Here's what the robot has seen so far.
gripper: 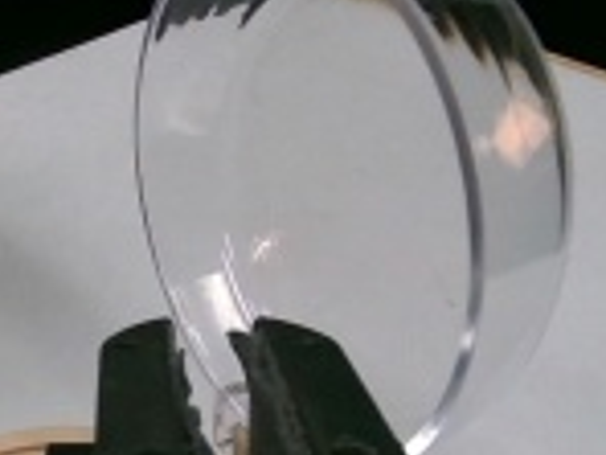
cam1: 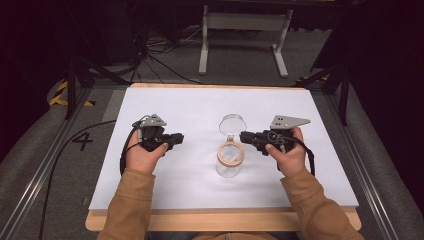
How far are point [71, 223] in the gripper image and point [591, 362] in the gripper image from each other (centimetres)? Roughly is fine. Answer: approximately 21 cm
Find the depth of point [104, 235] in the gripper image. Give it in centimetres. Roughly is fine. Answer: approximately 38 cm
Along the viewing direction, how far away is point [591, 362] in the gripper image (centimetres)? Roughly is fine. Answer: approximately 31 cm
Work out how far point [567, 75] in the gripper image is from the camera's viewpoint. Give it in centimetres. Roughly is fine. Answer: approximately 48 cm
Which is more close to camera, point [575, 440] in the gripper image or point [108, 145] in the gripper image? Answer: point [575, 440] in the gripper image
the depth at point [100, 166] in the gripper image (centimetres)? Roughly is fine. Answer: approximately 42 cm
